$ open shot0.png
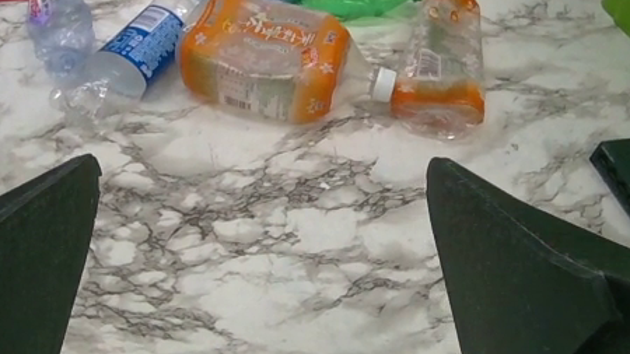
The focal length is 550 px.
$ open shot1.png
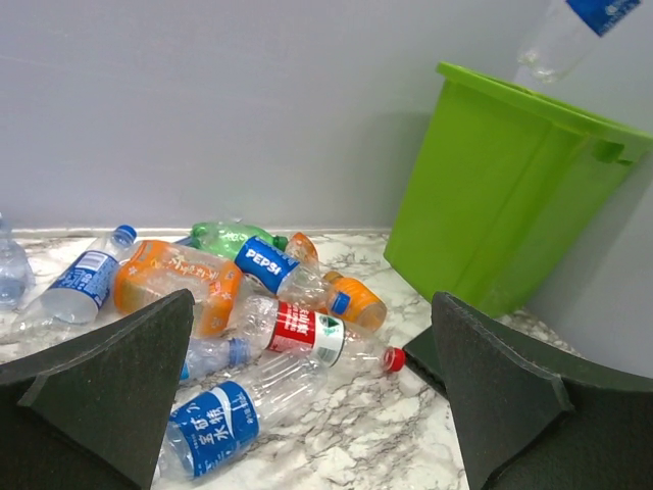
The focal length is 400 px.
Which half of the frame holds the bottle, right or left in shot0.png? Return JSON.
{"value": "right"}
